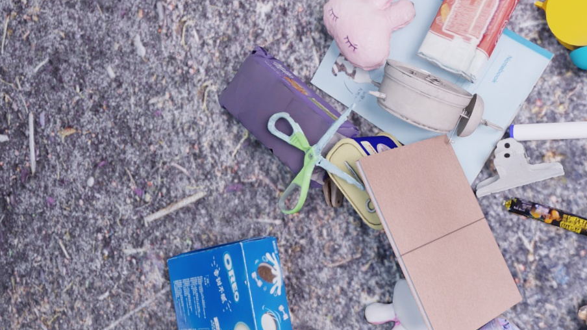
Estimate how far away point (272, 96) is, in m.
0.73
